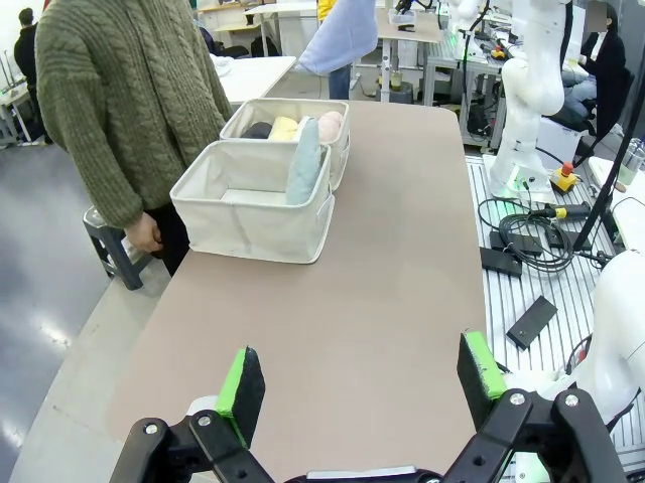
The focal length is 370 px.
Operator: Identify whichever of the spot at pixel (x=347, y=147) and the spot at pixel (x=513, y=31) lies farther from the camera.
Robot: spot at pixel (x=513, y=31)
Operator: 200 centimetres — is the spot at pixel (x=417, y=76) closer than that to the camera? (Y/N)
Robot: N
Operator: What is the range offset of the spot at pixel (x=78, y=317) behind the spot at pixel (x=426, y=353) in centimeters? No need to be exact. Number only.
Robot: 114
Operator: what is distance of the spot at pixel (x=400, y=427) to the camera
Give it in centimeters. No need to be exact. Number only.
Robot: 47
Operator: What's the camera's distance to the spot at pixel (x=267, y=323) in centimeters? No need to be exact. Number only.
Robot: 61
